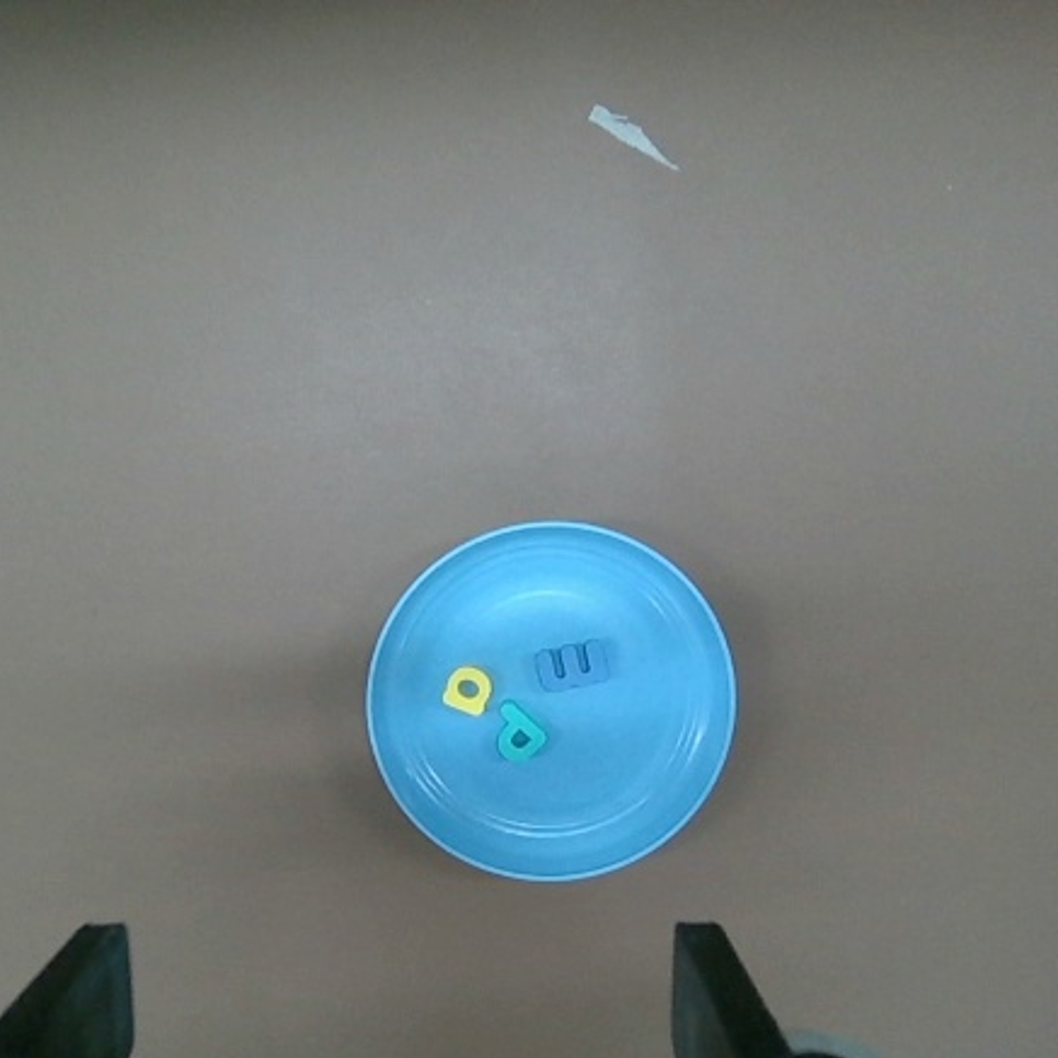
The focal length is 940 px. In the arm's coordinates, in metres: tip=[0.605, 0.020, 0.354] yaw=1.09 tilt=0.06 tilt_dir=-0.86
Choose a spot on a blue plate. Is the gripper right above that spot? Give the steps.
Blue plate: at (671, 751)
Going straight down, the gripper lands at: (459, 610)
Error right in the image ≈ 0.116 m
Error up in the image ≈ -0.079 m
Image right, in the arm's axes = (cos(yaw), sin(yaw)) = (cos(1.09), sin(1.09)) = (0.462, 0.887)
Image up, in the arm's axes = (-sin(yaw), cos(yaw)) = (-0.887, 0.462)
Move = error right × image right + error up × image up = 0.116 × (0.462, 0.887) + (-0.079) × (-0.887, 0.462) = (0.124, 0.066) m
Goal = tip + move = (0.605, 0.020) + (0.124, 0.066) = (0.729, 0.086) m
Distance to move = √(0.124² + 0.066²) = 0.140 m
Lined up (within 0.02 m)? 0.140 ≥ 0.02, so no
